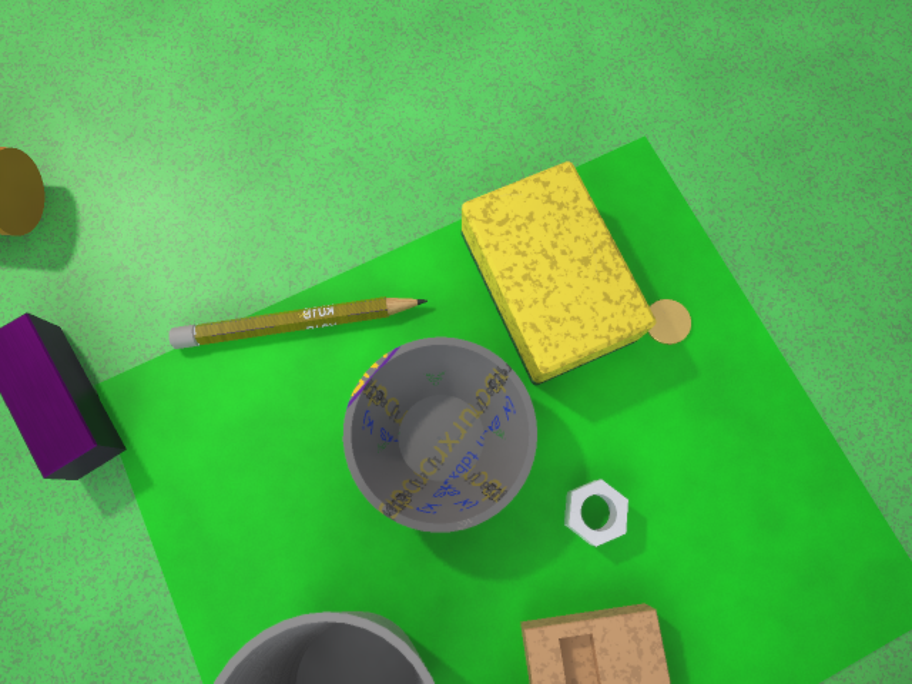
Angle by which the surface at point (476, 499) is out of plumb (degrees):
32 deg
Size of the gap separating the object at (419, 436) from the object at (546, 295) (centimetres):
1.0 centimeters
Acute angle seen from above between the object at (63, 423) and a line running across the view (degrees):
56 deg
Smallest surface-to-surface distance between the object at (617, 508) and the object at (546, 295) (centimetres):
5.2 centimeters
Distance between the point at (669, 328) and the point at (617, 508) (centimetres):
9.5 centimeters
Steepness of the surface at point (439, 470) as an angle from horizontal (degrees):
0 deg
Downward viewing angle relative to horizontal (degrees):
76 deg
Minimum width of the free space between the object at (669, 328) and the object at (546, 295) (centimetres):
0.6 centimeters
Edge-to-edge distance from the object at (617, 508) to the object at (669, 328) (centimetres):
7.7 centimeters
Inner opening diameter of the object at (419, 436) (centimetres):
7.7 centimeters
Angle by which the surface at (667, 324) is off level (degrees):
0 deg
